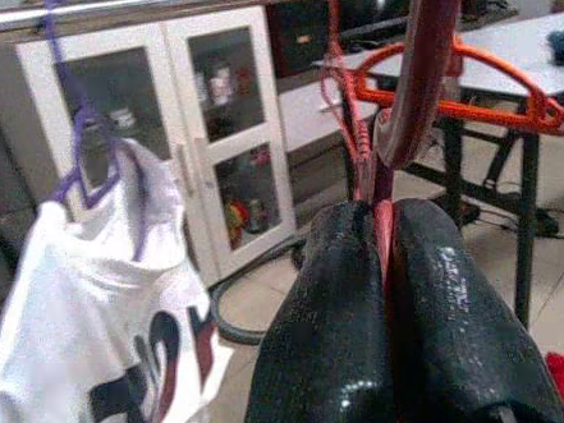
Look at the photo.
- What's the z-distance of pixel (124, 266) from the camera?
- Roughly 38.4 centimetres.
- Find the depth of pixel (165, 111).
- Roughly 128.2 centimetres.
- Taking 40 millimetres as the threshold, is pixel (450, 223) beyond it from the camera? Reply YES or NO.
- YES.
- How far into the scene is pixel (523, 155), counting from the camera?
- Roughly 83.7 centimetres.
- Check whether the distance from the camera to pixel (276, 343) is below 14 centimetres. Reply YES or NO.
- YES.
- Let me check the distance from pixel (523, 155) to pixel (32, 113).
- Roughly 94.9 centimetres.
